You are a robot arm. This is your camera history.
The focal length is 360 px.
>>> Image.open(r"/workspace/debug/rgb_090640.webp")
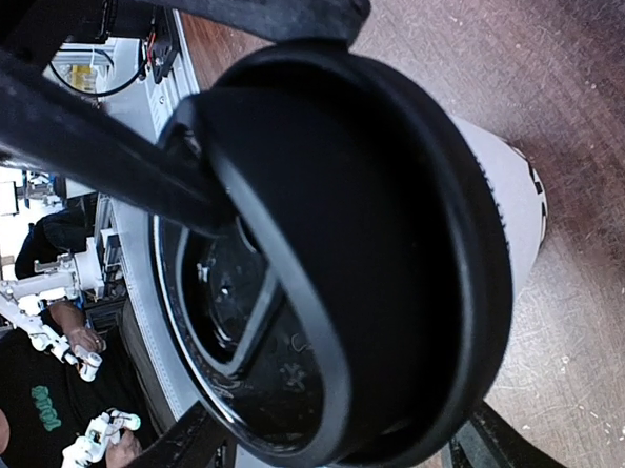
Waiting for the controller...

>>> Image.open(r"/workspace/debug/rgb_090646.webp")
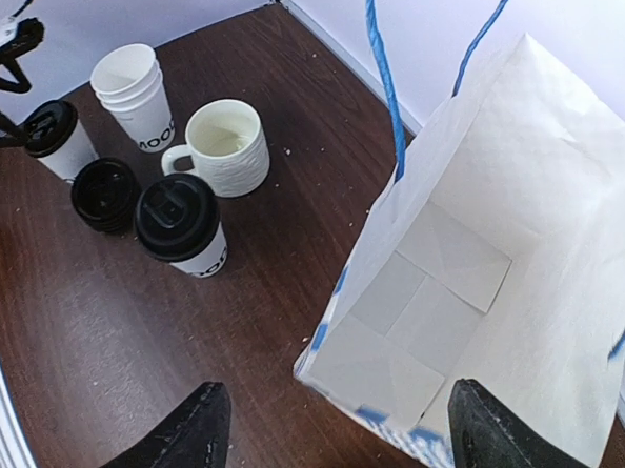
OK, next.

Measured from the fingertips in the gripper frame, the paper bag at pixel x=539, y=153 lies 19 centimeters right, 2 centimeters up and 23 centimeters forward.
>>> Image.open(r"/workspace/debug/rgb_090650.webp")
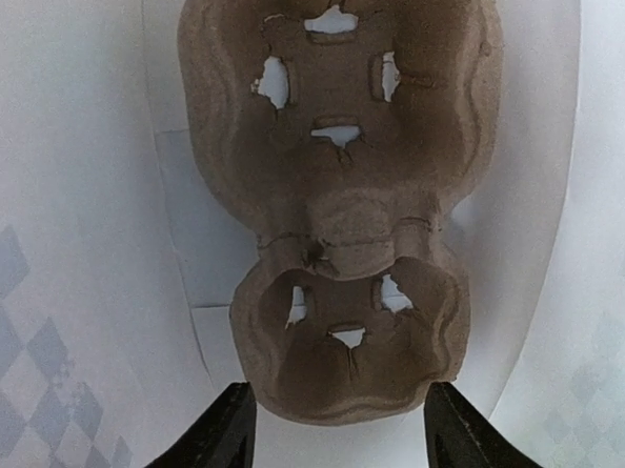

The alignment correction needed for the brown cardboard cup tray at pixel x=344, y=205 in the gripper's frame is 0 centimeters right and 4 centimeters up.
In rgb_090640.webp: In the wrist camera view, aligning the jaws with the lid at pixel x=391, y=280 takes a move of 0 centimeters right and 6 centimeters up.
